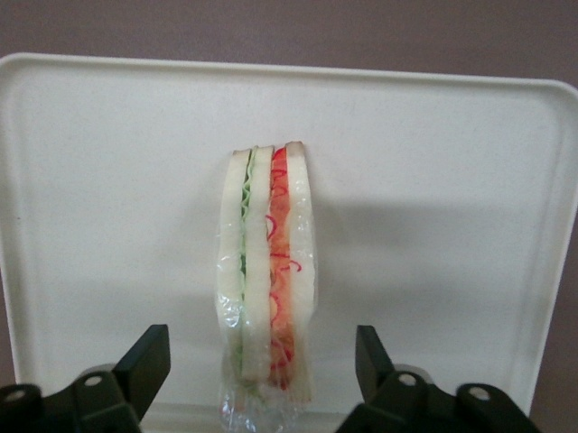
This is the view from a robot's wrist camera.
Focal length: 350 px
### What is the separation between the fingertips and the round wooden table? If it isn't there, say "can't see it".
can't see it

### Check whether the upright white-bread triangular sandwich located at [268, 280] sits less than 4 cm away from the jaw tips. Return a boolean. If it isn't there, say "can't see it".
true

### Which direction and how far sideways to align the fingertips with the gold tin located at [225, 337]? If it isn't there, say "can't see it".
can't see it

